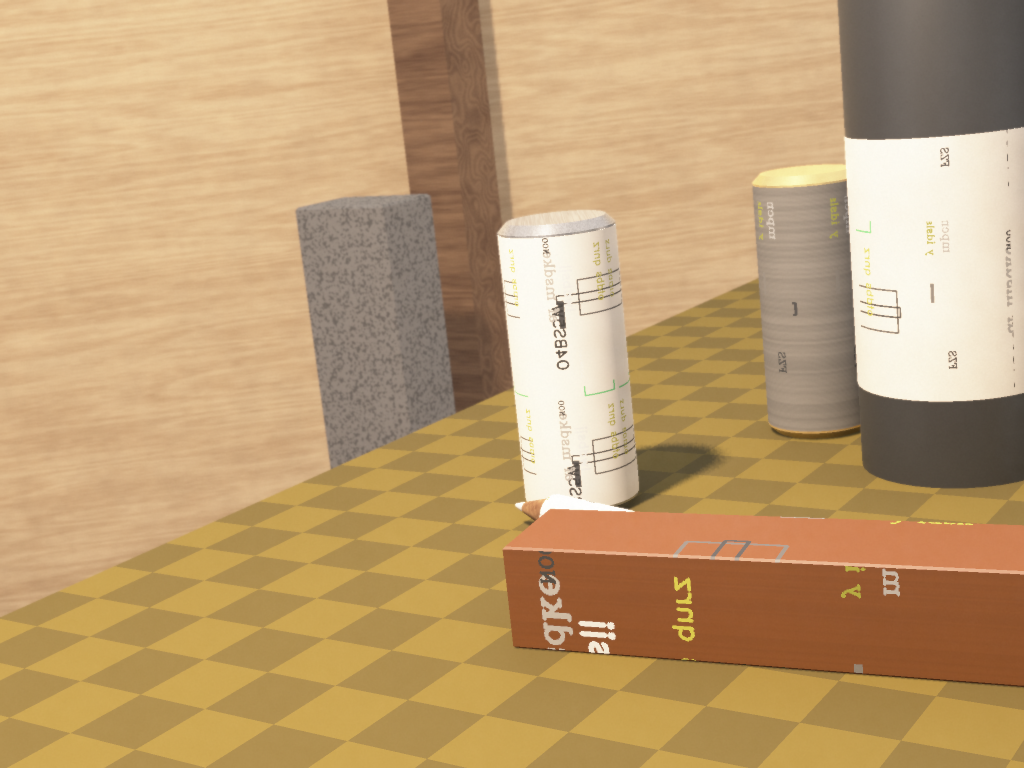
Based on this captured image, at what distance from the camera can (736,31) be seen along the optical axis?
316.3 cm

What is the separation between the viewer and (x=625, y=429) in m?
0.680

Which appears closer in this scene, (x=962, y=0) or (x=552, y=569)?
(x=552, y=569)

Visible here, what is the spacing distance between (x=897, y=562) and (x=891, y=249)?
0.214 m

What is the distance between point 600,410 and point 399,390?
5.645 feet

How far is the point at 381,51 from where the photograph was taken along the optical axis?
10.127ft

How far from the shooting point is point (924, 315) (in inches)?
25.73

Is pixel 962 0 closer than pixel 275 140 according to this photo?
Yes

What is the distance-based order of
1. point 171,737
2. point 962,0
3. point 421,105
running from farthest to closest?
1. point 421,105
2. point 962,0
3. point 171,737

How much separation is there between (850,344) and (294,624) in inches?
12.74

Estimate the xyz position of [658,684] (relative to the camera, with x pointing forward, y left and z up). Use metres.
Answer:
(0.502, -0.049, -0.100)

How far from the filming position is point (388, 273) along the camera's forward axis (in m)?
2.330

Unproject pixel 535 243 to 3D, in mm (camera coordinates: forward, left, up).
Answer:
(651, -10, 61)

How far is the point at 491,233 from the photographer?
2977mm

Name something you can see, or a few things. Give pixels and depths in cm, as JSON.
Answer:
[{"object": "can", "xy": [569, 356], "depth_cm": 66.1}]

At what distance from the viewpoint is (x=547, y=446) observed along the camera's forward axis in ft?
2.211

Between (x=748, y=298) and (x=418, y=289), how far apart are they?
127.3 cm

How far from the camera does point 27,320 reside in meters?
3.118
